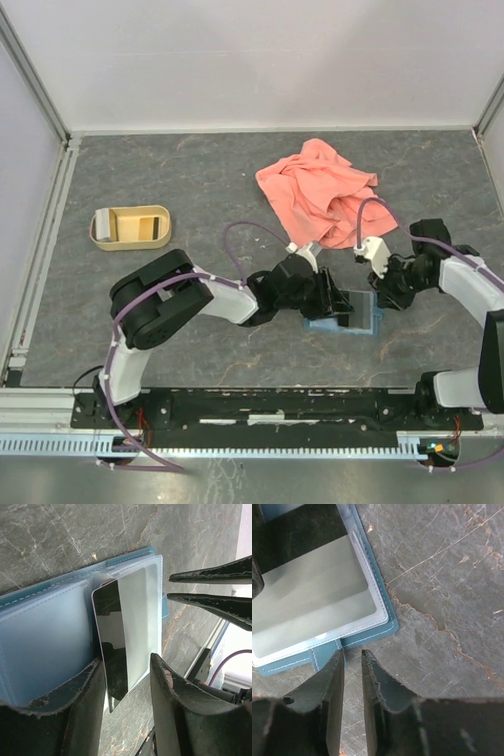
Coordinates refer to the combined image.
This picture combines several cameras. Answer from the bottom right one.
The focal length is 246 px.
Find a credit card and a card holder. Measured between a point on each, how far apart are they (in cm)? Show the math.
Credit card: at (303, 524), depth ~ 13.4 cm
Card holder: at (390, 625), depth ~ 15.8 cm
Difference in the image plane ~ 7.5 cm
Depth difference = 15.8 - 13.4 = 2.4 cm
Distance = sqrt(difference in the image plane**2 + depth difference**2) = sqrt(7.5**2 + 2.4**2) = 7.9 cm
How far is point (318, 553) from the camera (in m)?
0.14
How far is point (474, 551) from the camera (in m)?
0.14
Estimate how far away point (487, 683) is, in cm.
16.6
